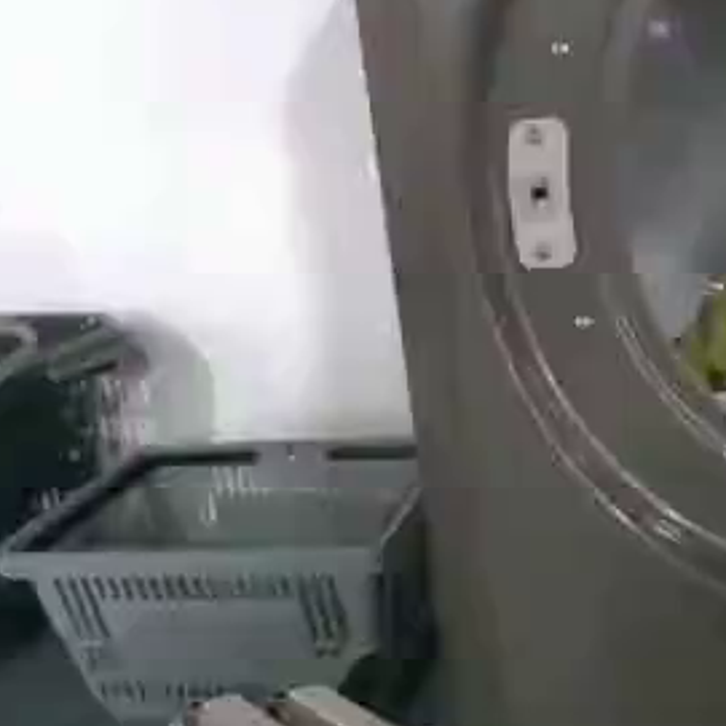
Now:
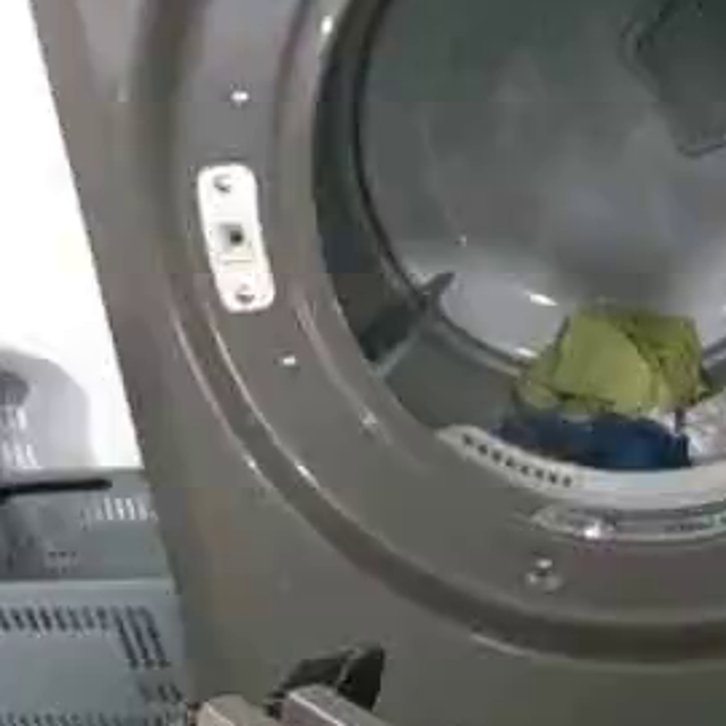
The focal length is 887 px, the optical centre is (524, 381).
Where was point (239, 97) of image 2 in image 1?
[560, 48]
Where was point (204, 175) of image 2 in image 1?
[516, 127]
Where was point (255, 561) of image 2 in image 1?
[532, 525]
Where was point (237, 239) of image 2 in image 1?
[540, 195]
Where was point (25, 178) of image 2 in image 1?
[163, 149]
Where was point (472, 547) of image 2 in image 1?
out of view
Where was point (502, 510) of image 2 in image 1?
out of view
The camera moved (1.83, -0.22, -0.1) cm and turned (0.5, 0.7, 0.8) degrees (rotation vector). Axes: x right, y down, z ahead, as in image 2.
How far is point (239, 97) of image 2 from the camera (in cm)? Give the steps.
Same point in image 1: (560, 48)
Lens distortion: small
With the camera's turn undone = (560, 48) rotated by (-0.5, -0.7, -0.8) degrees = (544, 57)
Disparity in x = 544 - 239 = 305 px
Pixels from centre = 544 - 524 = 20 px
Depth = (focal length * move right - pixels from centre * move ahead) / disparity = (887 * 1.83 - 20 * (-0.1)) / 305 = (1623.21 - (-2)) / 305 = 1625.21 / 305 = 5.3 cm
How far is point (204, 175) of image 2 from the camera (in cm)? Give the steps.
Same point in image 1: (516, 127)
Lens distortion: small
With the camera's turn undone = (516, 127) rotated by (-0.5, -0.7, -0.8) degrees = (502, 136)
Disparity in x = 502 - 204 = 298 px
Pixels from centre = 502 - 524 = -22 px
Depth = (focal length * move right - pixels from centre * move ahead) / disparity = (887 * 1.83 - (-22) * (-0.1)) / 298 = (1623.21 - 2.2) / 298 = 1621.01 / 298 = 5.4 cm
